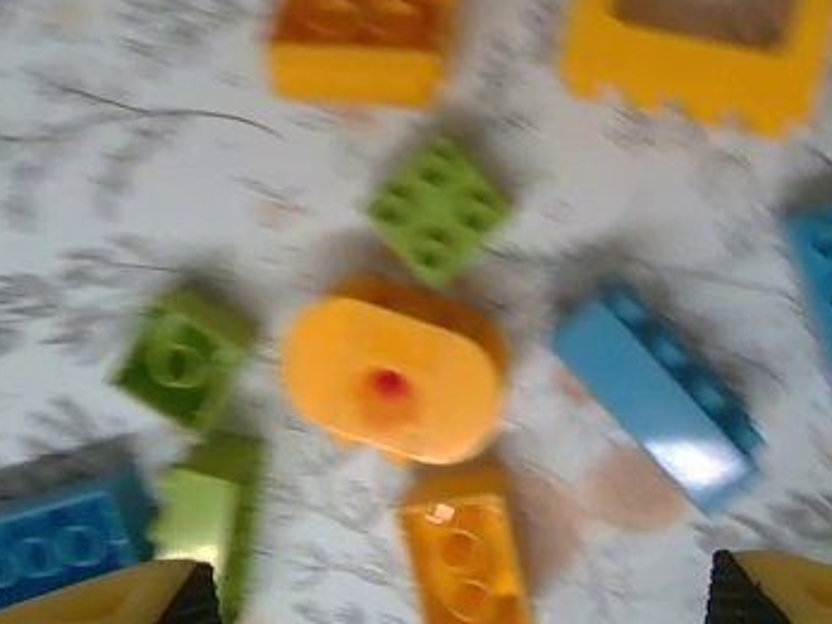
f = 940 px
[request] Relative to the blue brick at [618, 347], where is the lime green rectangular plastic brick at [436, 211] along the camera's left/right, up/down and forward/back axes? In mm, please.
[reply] left 48, up 36 and forward 14
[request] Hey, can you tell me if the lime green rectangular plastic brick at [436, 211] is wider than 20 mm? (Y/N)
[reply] Y
